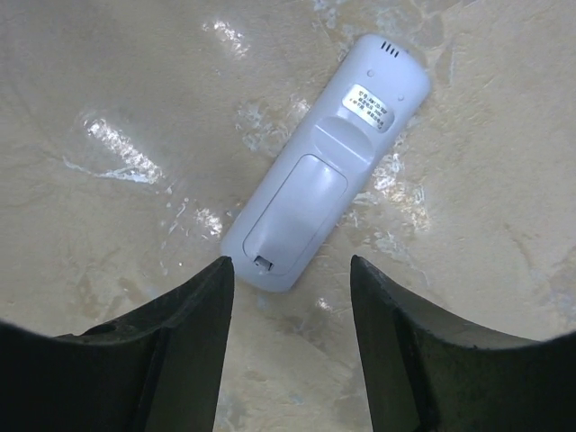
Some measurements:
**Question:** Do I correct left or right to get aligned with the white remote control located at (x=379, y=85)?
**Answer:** right

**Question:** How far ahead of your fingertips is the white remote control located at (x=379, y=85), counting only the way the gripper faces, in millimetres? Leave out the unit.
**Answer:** 76

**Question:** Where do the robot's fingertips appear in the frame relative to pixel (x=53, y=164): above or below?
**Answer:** below

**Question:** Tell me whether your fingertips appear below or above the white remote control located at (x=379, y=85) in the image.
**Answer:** below

